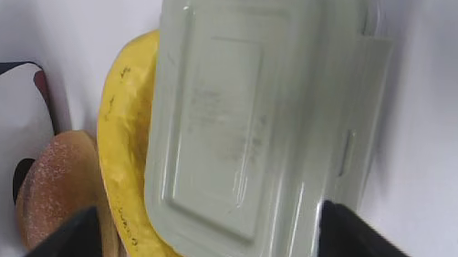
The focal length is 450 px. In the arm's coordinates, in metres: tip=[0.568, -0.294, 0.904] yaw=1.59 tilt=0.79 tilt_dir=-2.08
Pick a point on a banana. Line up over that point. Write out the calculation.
Banana: at (133, 187)
Spot straight below the gripper: (311, 202)
Error right in the image ≈ -0.133 m
Error up in the image ≈ -0.011 m (measured in the arm's xy plane; from this camera angle, the point appears above the landing spot)
Image right, in the arm's axes = (cos(yaw), sin(yaw)) = (cos(1.59), sin(1.59)) = (-0.019, 1.000)
Image up, in the arm's axes = (-sin(yaw), cos(yaw)) = (-1.000, -0.019)
Move = error right × image right + error up × image up = -0.133 × (-0.019, 1.000) + (-0.011) × (-1.000, -0.019) = (0.014, -0.133) m
New position = tip + move = (0.568, -0.294) + (0.014, -0.133) = (0.582, -0.427) m
Distance to move = √(0.014² + (-0.133)²) = 0.134 m
Lined up before moving (within 0.02 m)? 0.134 ≥ 0.02, so no
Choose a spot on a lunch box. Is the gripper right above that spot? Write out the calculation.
Lunch box: at (256, 114)
Spot straight below the gripper: (311, 202)
Error right in the image ≈ -0.022 m
Error up in the image ≈ 0.032 m
Image right, in the arm's axes = (cos(yaw), sin(yaw)) = (cos(1.59), sin(1.59)) = (-0.019, 1.000)
Image up, in the arm's axes = (-sin(yaw), cos(yaw)) = (-1.000, -0.019)
Move = error right × image right + error up × image up = -0.022 × (-0.019, 1.000) + 0.032 × (-1.000, -0.019) = (-0.032, -0.023) m
New position = tip + move = (0.568, -0.294) + (-0.032, -0.023) = (0.536, -0.317) m
Distance to move = √((-0.032)² + (-0.023)²) = 0.039 m
Lined up (within 0.02 m)? 0.039 ≥ 0.02, so no
